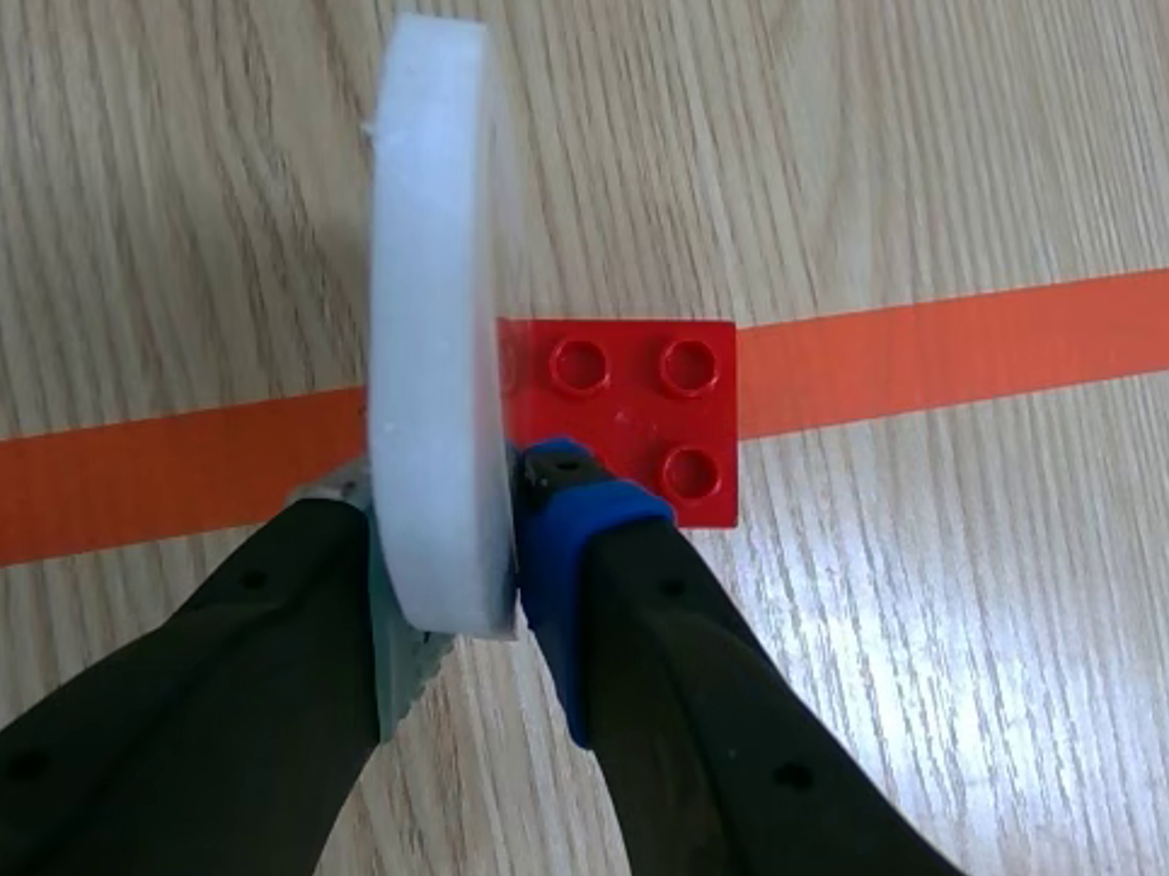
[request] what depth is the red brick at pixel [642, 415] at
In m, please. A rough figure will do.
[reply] Roughly 0.16 m from the viewpoint.
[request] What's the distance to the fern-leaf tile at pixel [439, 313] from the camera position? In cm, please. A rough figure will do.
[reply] Somewhere near 9 cm.
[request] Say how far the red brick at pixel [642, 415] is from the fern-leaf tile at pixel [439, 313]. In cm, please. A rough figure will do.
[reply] Looks like 8 cm.
